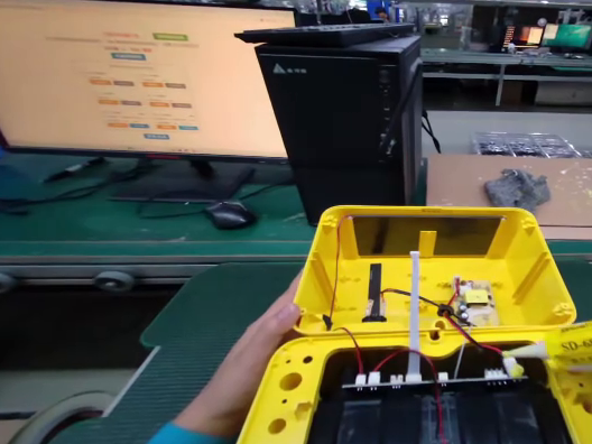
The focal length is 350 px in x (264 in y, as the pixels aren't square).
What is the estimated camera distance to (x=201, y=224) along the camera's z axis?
70.8 centimetres

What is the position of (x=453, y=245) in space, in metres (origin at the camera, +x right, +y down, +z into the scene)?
(0.215, 0.048, 0.470)

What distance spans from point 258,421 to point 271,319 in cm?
8.1

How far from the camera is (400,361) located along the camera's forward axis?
0.880 ft

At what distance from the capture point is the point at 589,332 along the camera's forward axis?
0.160m

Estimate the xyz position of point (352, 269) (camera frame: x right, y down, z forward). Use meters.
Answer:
(0.073, 0.083, 0.486)

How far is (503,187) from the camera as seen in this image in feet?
1.889

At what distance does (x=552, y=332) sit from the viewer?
0.183 meters

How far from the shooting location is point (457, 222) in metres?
0.479

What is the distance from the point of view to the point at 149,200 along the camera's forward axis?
84.1 centimetres

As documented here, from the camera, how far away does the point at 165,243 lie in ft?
2.257

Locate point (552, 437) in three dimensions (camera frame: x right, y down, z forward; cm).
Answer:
(15.5, 18.5, 19.7)

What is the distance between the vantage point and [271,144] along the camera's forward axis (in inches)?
26.90
